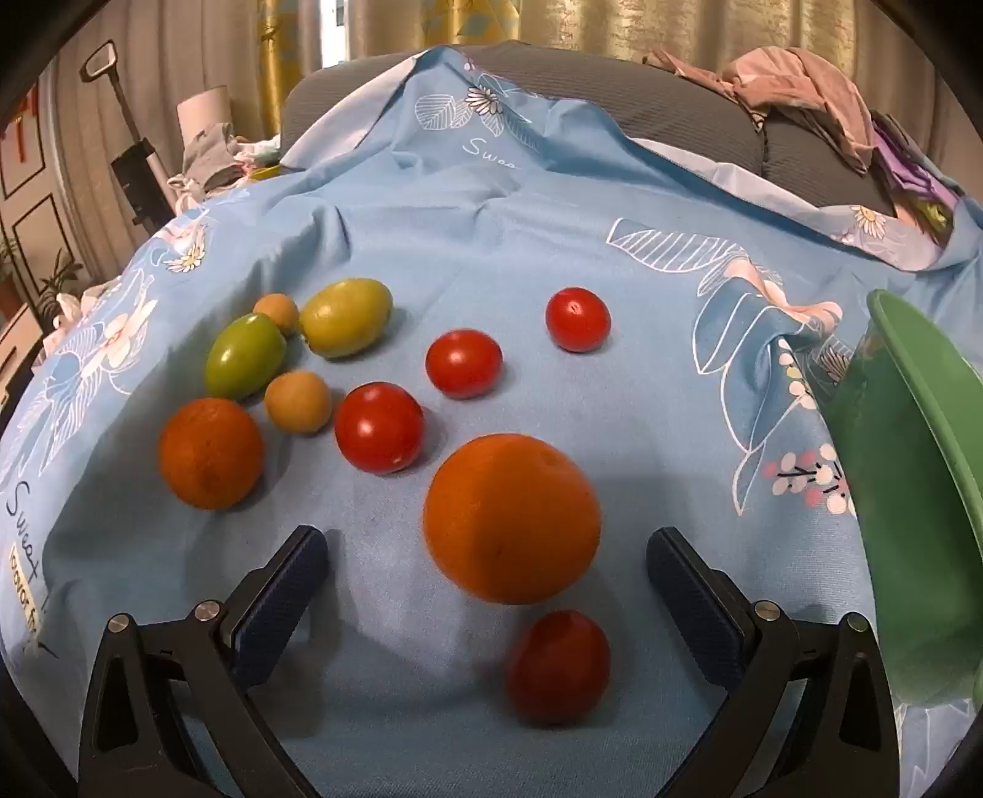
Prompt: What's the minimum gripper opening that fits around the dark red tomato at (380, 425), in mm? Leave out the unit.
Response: 29

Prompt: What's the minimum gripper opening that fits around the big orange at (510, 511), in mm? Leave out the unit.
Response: 41

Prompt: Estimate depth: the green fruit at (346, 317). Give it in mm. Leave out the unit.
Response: 153

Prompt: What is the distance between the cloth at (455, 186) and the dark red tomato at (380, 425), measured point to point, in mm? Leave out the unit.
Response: 221

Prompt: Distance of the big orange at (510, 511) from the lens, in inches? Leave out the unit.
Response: 3.1

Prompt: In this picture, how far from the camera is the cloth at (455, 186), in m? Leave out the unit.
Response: 0.246

